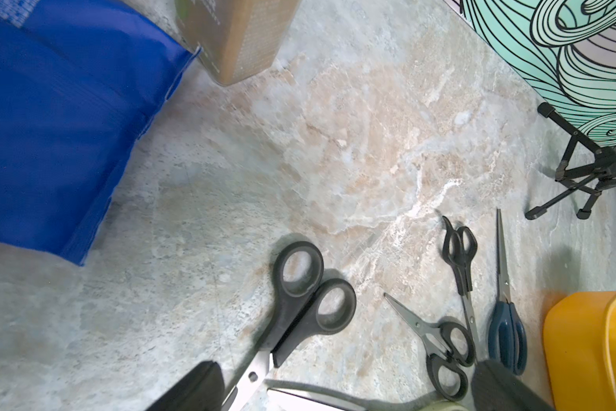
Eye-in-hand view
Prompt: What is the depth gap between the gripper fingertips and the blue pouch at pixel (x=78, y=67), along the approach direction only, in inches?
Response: approximately 2.5 in

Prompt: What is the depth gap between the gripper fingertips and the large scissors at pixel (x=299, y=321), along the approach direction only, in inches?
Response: approximately 2.3 in

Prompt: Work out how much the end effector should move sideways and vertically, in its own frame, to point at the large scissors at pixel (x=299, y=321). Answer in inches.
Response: left by 1.2 in, then down by 1.4 in

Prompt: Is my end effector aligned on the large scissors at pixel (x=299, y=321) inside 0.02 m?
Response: nope

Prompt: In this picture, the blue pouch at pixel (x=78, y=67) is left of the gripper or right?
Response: left

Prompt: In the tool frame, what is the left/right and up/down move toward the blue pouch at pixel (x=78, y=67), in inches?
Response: left by 4.4 in, then up by 3.7 in

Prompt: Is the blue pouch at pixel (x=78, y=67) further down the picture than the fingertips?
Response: nope

